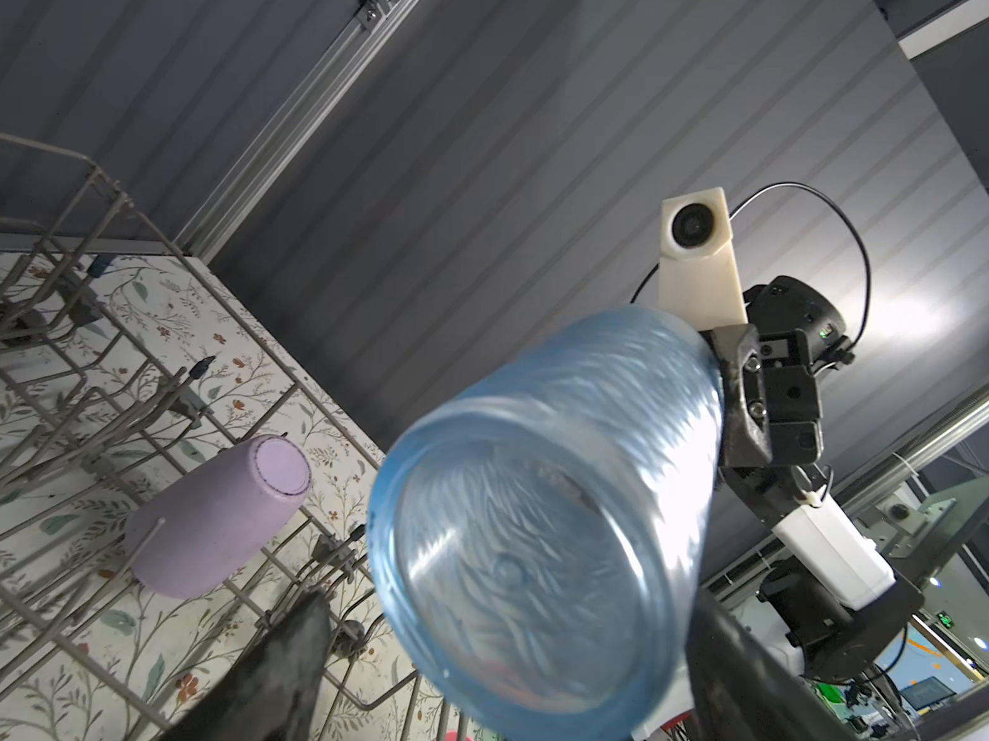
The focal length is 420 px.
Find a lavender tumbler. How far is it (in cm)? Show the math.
Location: (234, 502)
Edge pixels: (189, 473), (250, 557)
Span in the image = sqrt((250 - 189)^2 + (557 - 473)^2) = 104 px
True span ≈ 6.9 cm
Distance = focal length * true span / span in the image = 420 * 6.9 / 104 = 27.9 cm
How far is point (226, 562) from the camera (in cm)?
29.3
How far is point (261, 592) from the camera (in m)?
0.39
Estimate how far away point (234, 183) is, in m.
0.64
